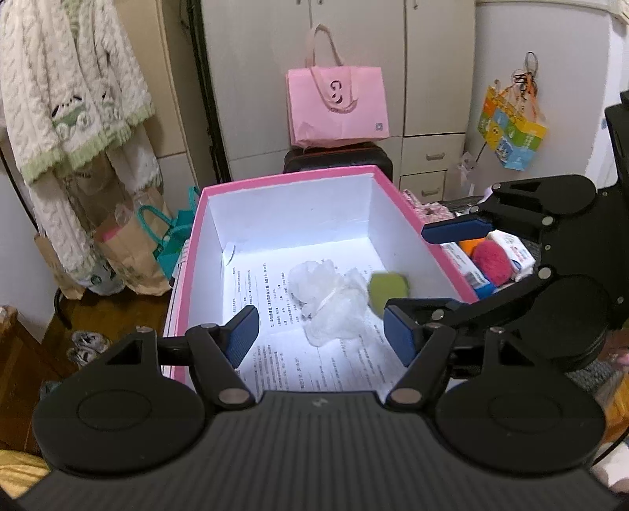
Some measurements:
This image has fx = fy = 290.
Measured from the camera, the closer of the spot at (316,435) and the spot at (369,215) is the spot at (316,435).
Looking through the camera, the spot at (170,195) is about 115.5 centimeters away.
In this image, the depth of the pink box at (298,185) is roughly 33.5 centimeters.
Of the two, the spot at (204,179) and the spot at (269,151), the one nearest the camera is the spot at (269,151).
Along the camera's viewing axis, the spot at (476,107) is 105.0 centimeters out.
The distance between the camera and the spot at (165,310) comes out to 108.0 centimeters.
